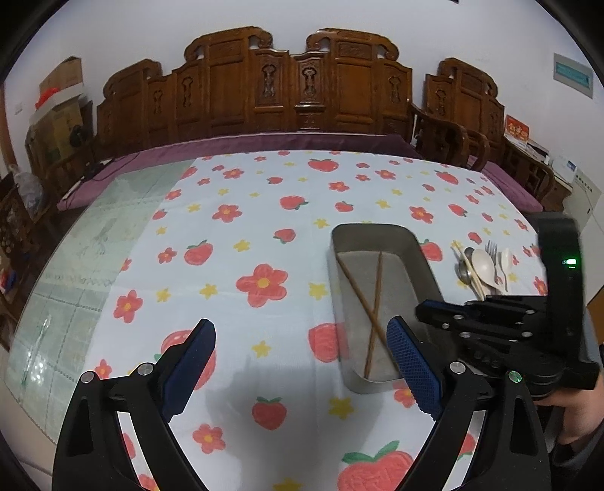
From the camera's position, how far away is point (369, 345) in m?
0.247

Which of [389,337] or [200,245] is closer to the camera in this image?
[389,337]

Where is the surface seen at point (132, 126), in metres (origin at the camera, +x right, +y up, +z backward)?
(-1.117, 0.859, -1.046)

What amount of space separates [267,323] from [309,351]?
0.198ft

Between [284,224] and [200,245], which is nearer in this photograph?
[200,245]

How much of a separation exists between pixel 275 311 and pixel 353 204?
0.892ft

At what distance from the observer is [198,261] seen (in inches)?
13.21

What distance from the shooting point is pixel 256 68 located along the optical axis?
94.4 centimetres

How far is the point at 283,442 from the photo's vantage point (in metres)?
0.173

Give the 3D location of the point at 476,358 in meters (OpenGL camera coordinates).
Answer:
(0.112, -0.065, -0.106)

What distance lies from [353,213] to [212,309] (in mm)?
295

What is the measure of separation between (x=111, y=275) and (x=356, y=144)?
3.552 feet

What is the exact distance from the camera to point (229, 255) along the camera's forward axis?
0.345m

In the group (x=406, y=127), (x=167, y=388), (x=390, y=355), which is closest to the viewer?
(x=167, y=388)

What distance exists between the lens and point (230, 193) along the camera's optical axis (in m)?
0.470

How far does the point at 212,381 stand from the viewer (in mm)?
215

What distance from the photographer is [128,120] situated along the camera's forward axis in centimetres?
101.3
